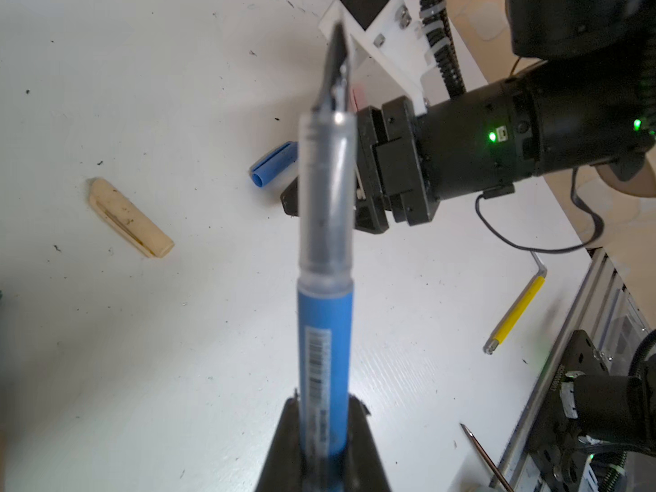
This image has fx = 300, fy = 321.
Operator: Can you tell how far the surface at (71, 71) is from the camera, in centimetres? A rough figure will do.
Robot: 21 centimeters
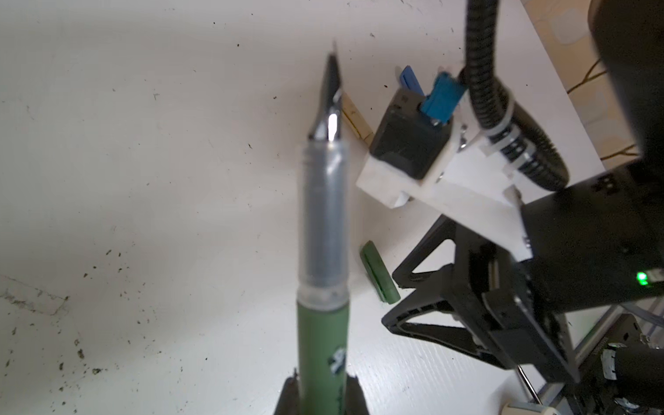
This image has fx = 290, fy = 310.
Operator: Can you tell how far the surface at (182, 399) is from the camera, in centimetres? A rough figure will do.
Robot: 19 centimeters
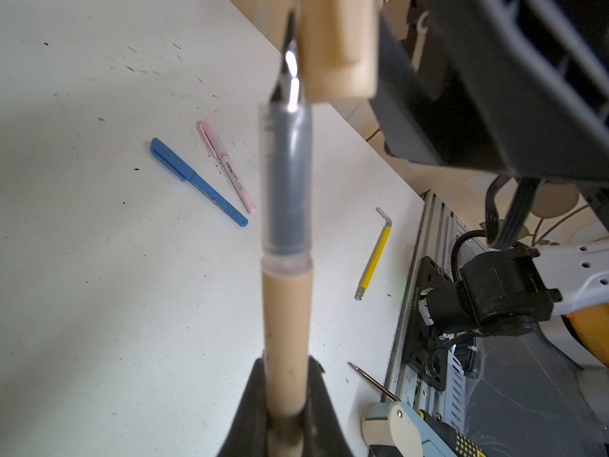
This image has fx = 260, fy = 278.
Operator: Can you tell how far the surface at (27, 381) is from the camera, in centimetres? A rough figure will do.
Robot: 16 centimeters
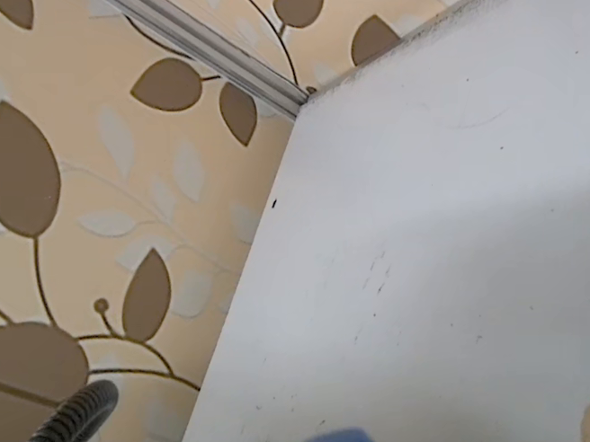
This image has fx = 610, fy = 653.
Operator: Can you tell how far the surface at (357, 352) is from the camera, in centimetres? A rough figure will do.
Robot: 48 centimeters
